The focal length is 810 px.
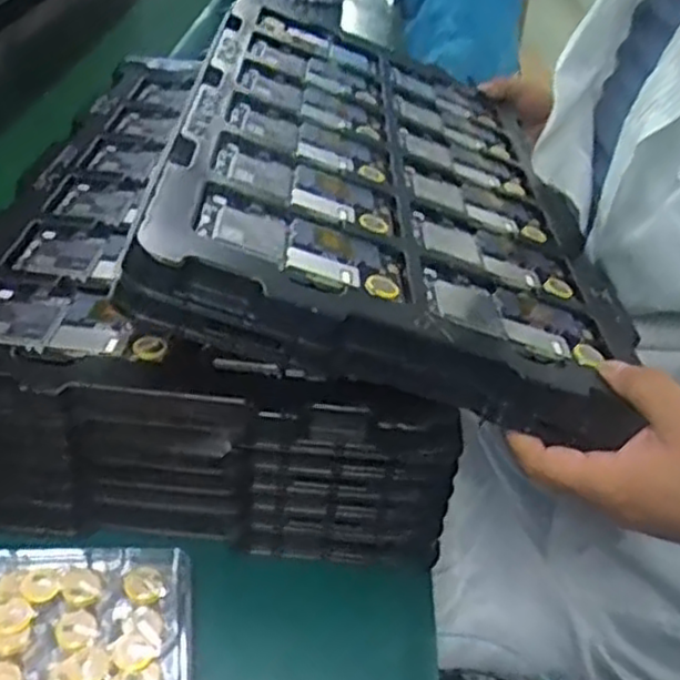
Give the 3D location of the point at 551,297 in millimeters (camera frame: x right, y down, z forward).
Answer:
(144, -29, 551)

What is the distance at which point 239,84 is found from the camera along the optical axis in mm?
638

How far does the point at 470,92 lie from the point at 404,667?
61.6cm

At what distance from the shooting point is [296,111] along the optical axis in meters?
0.645

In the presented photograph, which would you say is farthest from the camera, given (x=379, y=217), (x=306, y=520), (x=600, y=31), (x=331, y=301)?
(x=600, y=31)

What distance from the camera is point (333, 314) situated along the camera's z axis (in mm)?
420

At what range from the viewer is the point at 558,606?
659mm

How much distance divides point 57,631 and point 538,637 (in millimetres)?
402

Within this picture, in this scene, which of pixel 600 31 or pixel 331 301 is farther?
pixel 600 31

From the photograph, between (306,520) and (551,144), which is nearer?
(306,520)

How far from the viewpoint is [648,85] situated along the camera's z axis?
1.764ft

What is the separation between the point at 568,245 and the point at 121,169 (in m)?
0.369

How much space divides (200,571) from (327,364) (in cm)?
15.0

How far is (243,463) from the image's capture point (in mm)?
465

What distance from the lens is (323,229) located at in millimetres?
503

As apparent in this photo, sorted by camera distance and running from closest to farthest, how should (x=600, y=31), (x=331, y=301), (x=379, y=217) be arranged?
(x=331, y=301) < (x=379, y=217) < (x=600, y=31)

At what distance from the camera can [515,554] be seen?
682mm

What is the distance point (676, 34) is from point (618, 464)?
0.944ft

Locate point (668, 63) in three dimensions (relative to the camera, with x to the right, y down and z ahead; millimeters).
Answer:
(213, -179, 526)

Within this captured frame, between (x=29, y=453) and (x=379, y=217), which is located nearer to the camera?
(x=29, y=453)

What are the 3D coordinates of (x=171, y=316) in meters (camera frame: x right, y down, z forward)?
(-0.086, -0.012, 0.416)

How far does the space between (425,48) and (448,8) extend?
85 millimetres

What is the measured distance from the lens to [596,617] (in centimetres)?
64.7
